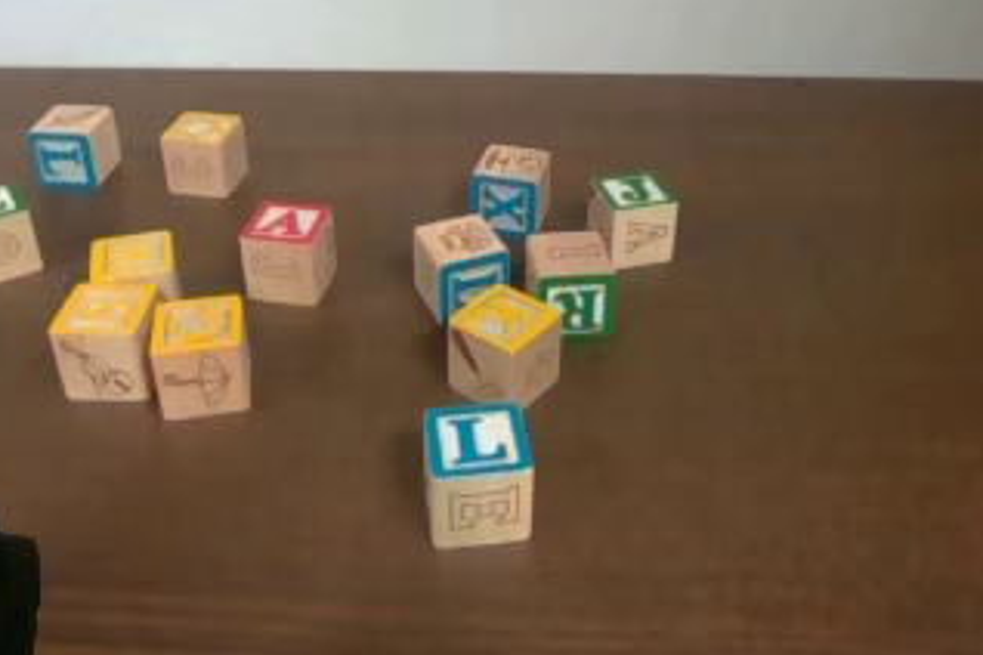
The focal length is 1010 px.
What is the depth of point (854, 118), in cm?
58.4
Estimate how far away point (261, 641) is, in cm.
27.7
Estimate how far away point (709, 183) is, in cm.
51.0
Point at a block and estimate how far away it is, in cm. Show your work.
Position in the image: (480, 440)
Edges: (476, 405), (483, 544)
Span in pixels = √((483 - 476)² + (544 - 405)²) = 139 px
Physical span ≈ 4.2 cm
Distance = focal length · physical span / span in pixels = 1010 · 4.2 / 139 = 30.5 cm
